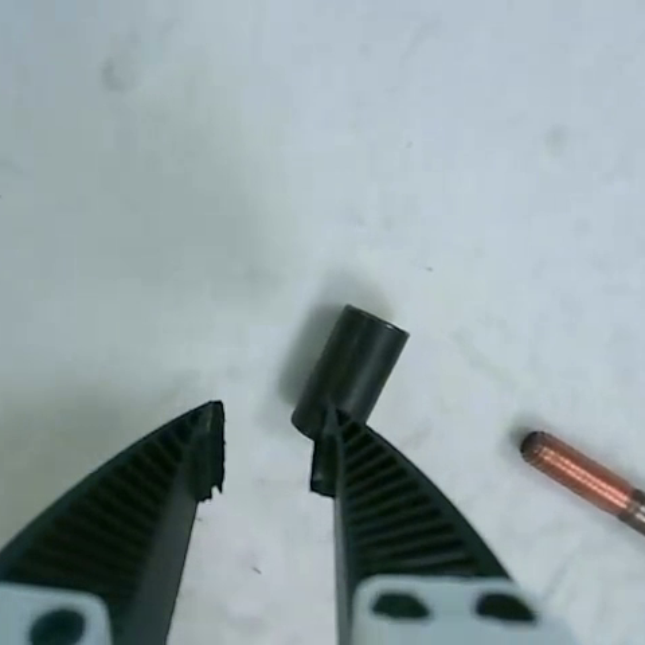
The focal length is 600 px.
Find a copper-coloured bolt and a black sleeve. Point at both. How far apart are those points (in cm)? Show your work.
Copper-coloured bolt: at (597, 481), depth ≈ 15.6 cm
Black sleeve: at (355, 367), depth ≈ 15.6 cm
Gap across the image ≈ 6.8 cm
Depth gap = 15.6 - 15.6 = 0.0 cm
Total distance = √(gap across the image² + depth gap²) = √(6.8² + 0.0²) = 6.8 cm
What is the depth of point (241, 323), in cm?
16.1
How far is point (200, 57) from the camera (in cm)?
15.3
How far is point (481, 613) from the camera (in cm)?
7.5
